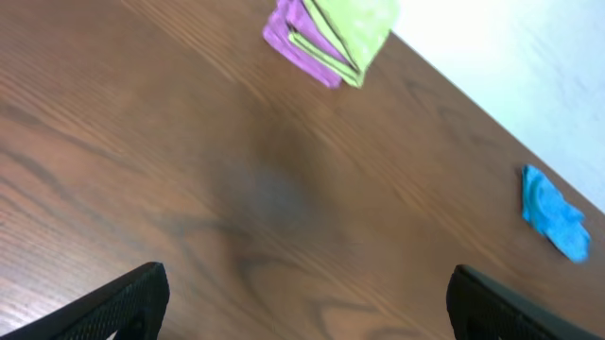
<question>What's the lateral misalignment of the green cloth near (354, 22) relative to the jaws, in centimeters? Answer in JSON. Count right as positive.</question>
<answer>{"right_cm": 7.1}</answer>
<question>Determine the vertical component, in the gripper camera image, of the green cloth's offset from the gripper's pointing line. (Unit: centimeters) Answer in JSON. Positive means up.</question>
<answer>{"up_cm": 7.1}</answer>
<question>Report the distance the green cloth lies ahead of the fingertips along the gripper's heading. (Unit: centimeters) Answer in JSON.</question>
<answer>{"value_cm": 42.3}</answer>
